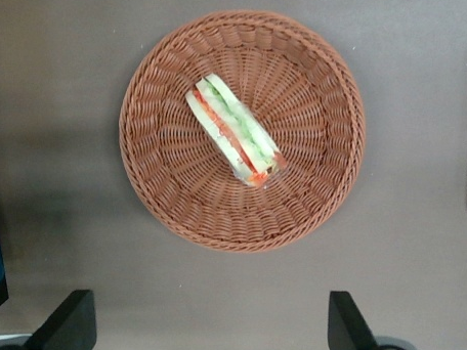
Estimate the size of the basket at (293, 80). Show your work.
Physical size ≈ 29.1 cm
Opposite edges: (120, 131), (364, 131)
Size in the image = 364 - 120 = 244 px
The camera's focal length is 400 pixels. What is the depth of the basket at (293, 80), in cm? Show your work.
Distance from the camera = focal length × physical size / size in the image = 400 × 29.1 / 244 = 47.7 cm
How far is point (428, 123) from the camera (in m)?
0.528
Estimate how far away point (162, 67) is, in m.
0.467
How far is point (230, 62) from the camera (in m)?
0.494
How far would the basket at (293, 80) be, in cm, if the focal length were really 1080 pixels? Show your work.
Distance from the camera = focal length × physical size / size in the image = 1080 × 29.1 / 244 = 128.8 cm
